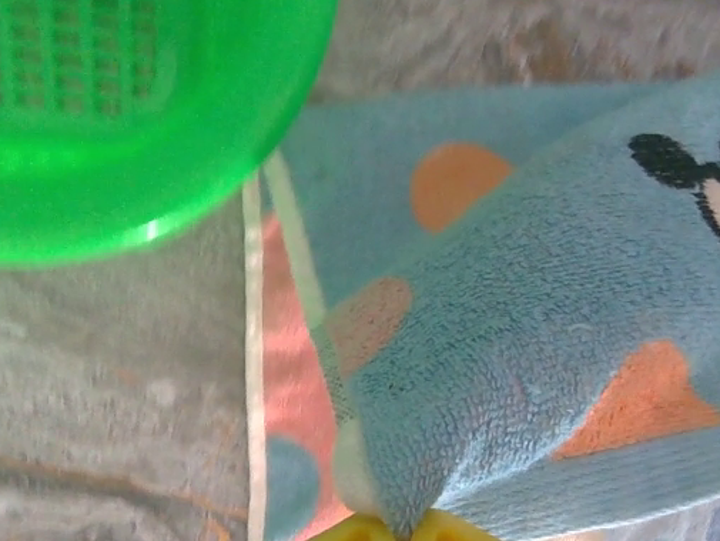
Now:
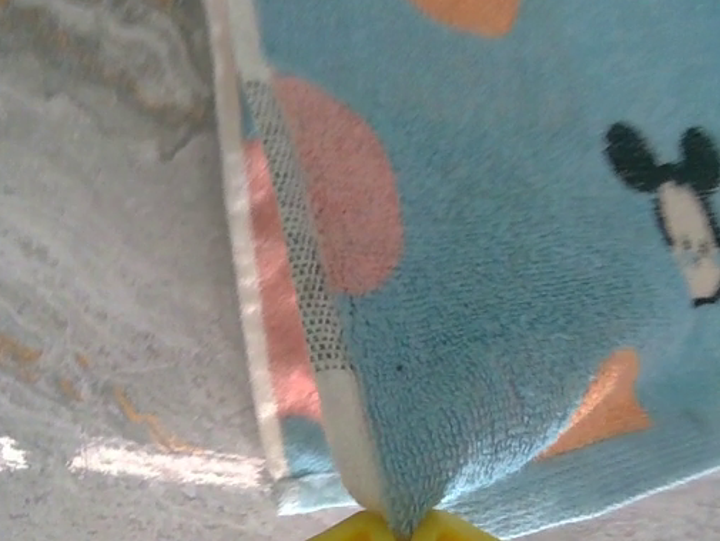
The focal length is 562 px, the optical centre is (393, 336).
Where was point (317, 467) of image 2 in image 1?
out of view
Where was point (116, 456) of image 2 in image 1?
out of view
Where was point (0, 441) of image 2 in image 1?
out of view
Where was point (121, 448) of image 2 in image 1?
out of view
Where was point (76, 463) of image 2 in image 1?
out of view
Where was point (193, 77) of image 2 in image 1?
out of view
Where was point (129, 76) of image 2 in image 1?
out of view
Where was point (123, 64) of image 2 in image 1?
out of view
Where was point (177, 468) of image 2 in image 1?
out of view
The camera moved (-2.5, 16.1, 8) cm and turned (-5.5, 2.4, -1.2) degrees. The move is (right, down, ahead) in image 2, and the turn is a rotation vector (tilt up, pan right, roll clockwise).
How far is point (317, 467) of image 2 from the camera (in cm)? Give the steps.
Match in image 1: out of view, so can't triangulate
Estimated depth ≈ 18.6 cm
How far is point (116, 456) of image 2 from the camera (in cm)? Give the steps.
Match in image 1: out of view, so can't triangulate
Estimated depth ≈ 17.1 cm
